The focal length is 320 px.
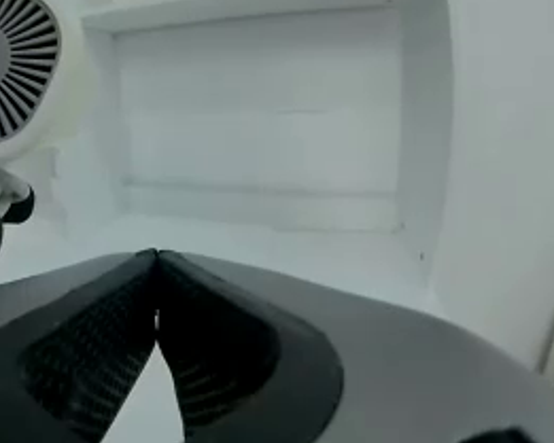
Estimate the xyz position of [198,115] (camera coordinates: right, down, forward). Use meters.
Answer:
(-0.182, -0.250, 0.732)

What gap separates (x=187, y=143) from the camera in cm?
76.1

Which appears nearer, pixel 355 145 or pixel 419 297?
pixel 419 297

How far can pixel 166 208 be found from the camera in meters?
0.824

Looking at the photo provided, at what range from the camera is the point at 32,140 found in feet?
0.255

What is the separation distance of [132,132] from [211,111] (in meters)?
0.226

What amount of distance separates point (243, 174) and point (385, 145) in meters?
0.335

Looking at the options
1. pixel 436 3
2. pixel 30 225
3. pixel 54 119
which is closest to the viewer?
pixel 54 119

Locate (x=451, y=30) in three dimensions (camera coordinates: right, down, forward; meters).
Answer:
(0.279, -0.252, 0.427)

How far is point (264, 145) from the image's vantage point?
755mm

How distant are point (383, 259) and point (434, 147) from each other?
244 mm

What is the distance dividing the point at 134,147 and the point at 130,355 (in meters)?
0.787

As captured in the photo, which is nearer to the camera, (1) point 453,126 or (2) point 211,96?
(1) point 453,126

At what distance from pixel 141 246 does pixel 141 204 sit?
185mm

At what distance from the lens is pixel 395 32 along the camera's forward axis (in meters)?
0.637

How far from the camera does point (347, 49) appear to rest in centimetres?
65.8

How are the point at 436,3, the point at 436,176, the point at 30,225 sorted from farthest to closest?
1. the point at 30,225
2. the point at 436,176
3. the point at 436,3

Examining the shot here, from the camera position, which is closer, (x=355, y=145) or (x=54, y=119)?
(x=54, y=119)

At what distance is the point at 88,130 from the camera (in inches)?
23.78

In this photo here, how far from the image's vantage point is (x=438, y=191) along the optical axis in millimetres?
568

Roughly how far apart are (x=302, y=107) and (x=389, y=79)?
20.3 centimetres

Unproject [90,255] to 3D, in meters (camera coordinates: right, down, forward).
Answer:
(-0.382, 0.095, 0.629)

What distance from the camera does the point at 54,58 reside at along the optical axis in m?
0.075
